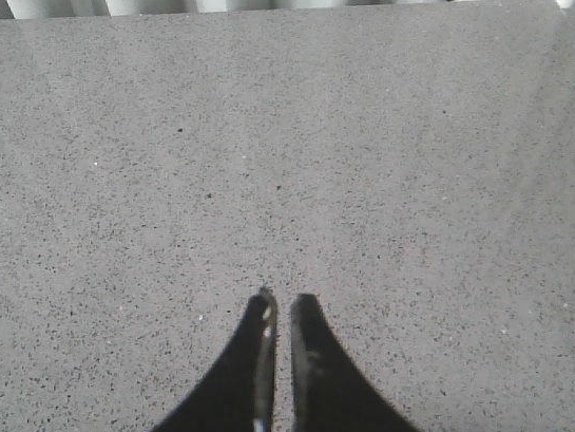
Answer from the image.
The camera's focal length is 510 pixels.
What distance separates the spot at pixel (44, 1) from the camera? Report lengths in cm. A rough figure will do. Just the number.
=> 64
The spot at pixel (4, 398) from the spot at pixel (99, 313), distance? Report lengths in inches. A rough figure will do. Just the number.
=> 3
